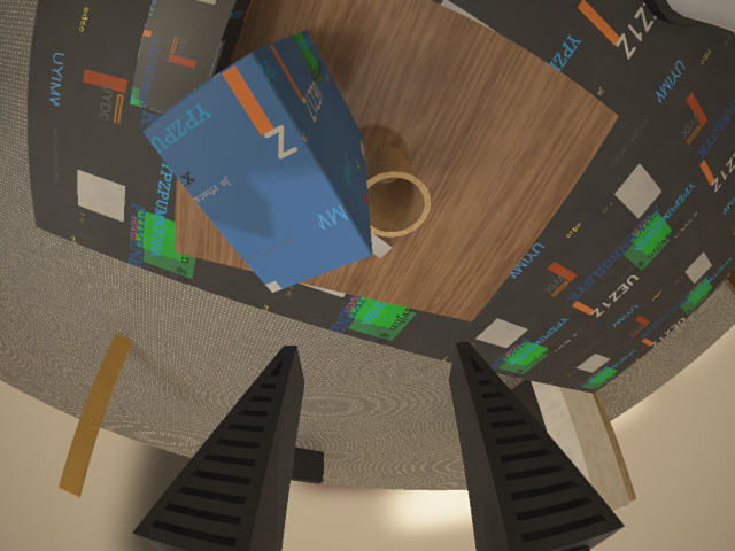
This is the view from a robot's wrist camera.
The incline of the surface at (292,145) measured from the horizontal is 0°.
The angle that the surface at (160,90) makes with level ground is 0°.
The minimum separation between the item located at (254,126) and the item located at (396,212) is 4 millimeters.
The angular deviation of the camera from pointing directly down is 42°.
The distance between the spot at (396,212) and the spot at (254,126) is 163 millimeters.
